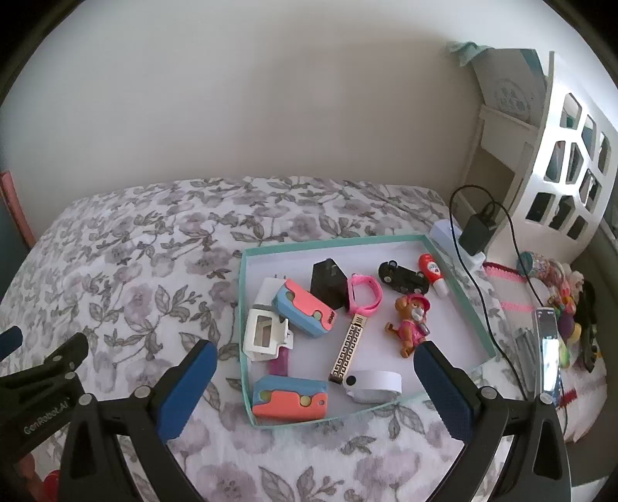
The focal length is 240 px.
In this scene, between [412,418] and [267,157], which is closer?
[412,418]

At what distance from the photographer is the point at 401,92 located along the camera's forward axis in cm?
41.0

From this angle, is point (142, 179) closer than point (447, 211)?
No

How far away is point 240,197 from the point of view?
1.514 feet

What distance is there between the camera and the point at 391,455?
6.89 inches

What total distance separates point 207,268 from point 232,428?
0.23 metres

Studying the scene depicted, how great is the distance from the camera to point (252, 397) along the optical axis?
203mm

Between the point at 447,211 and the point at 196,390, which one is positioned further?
the point at 447,211

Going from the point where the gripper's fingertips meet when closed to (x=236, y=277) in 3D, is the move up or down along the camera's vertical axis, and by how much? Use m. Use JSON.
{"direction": "up", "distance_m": 0.029}

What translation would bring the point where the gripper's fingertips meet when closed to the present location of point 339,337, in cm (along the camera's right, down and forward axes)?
(2.8, 3.8, 13.5)

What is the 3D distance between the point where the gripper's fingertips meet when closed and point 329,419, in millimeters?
106

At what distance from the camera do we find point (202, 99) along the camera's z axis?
41.7cm

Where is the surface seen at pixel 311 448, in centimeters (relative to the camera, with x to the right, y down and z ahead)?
(-0.2, 16.8, 18.2)

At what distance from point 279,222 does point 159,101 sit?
497 mm

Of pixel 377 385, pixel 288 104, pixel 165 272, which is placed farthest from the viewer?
pixel 288 104

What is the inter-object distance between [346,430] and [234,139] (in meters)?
0.62

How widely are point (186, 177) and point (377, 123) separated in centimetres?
52.5

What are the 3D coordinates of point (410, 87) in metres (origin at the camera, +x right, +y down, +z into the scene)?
(0.226, -0.435, 0.397)

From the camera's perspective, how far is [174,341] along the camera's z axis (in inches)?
9.77

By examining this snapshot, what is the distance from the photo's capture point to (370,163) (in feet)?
1.79

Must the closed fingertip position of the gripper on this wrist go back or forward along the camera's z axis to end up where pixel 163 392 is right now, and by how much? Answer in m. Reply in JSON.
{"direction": "back", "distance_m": 0.066}

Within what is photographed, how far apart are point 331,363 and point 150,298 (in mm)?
267

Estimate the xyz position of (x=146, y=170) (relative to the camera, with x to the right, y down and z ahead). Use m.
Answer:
(-0.497, -0.301, 0.529)

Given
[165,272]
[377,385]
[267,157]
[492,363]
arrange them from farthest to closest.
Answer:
[267,157]
[165,272]
[492,363]
[377,385]

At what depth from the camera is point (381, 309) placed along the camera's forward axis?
0.959ft

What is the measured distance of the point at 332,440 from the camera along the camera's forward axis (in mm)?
188

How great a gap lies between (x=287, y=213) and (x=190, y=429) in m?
0.37
